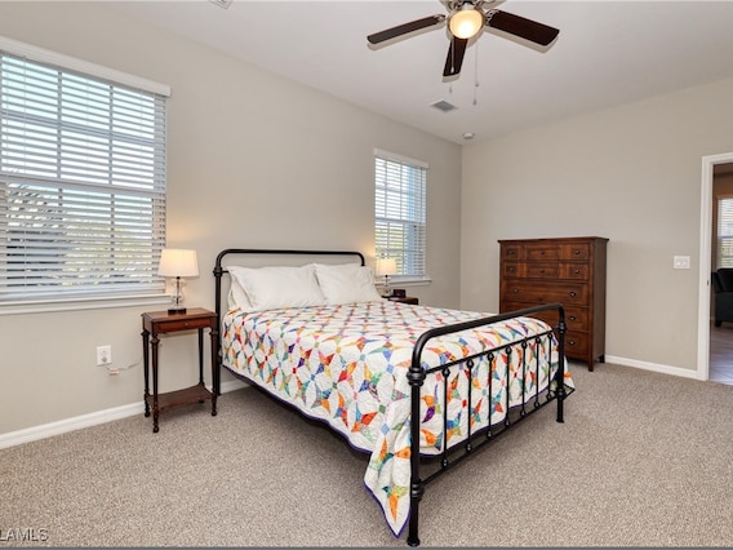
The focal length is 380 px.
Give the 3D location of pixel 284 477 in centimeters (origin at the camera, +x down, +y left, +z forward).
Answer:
(107, 43, 201)

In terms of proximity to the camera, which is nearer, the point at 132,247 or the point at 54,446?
the point at 54,446

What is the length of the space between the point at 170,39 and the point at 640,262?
485cm

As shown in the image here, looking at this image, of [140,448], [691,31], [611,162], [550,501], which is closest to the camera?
[550,501]

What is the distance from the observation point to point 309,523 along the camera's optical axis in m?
1.66

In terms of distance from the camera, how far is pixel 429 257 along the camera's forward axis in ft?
16.7

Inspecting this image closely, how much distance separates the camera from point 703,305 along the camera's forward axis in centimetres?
360

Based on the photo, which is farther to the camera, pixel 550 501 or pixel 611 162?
pixel 611 162

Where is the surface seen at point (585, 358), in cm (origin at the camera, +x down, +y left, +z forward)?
(86, -227, 390)

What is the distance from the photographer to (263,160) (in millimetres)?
3455

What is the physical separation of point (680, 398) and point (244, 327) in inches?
140

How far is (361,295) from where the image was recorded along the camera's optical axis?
3.60m

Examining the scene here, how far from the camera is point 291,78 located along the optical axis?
358cm

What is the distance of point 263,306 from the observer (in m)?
2.99

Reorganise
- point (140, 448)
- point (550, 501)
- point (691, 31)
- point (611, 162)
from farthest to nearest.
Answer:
point (611, 162)
point (691, 31)
point (140, 448)
point (550, 501)

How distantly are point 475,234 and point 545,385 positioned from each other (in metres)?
3.15

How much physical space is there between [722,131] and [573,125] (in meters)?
1.35

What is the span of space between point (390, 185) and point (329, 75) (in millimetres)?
1488

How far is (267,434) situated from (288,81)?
308 cm

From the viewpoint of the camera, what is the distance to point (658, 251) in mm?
3881

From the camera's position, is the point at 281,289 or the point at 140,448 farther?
the point at 281,289

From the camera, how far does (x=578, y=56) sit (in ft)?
10.1

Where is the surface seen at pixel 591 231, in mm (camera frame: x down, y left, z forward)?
(-499, -2602, 4339)
